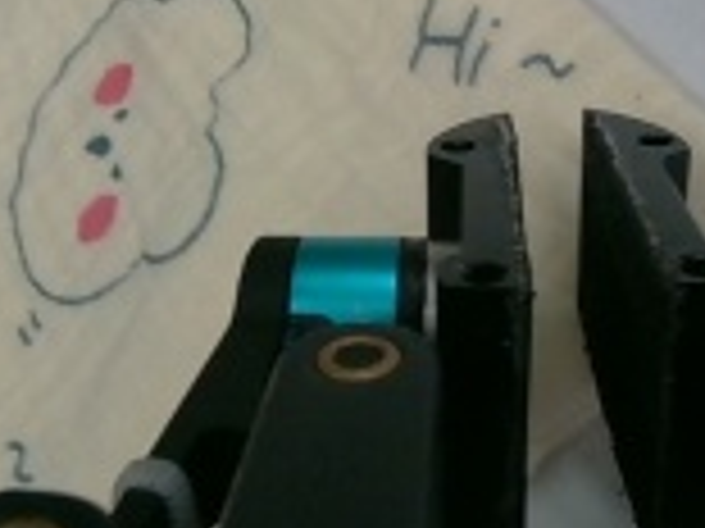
Less than 50 millimeters from the camera: is that where the surface at x=529, y=43 is? -> No.
What depth does the camera see the cloth at x=52, y=75 at (millimetres)? -> 178
how far away is the cloth at x=52, y=75 from the surface at x=702, y=248
Report lengths in millimetres. -> 134
Please give distance of the surface at x=34, y=293 from the surface at x=20, y=375. Report lengths in millimetres. -> 13
distance from camera to the surface at x=702, y=248 (millimetres)? -> 76
Distance from camera: which is greater, the surface at x=702, y=166 or the surface at x=20, y=243? -> surface at x=20, y=243
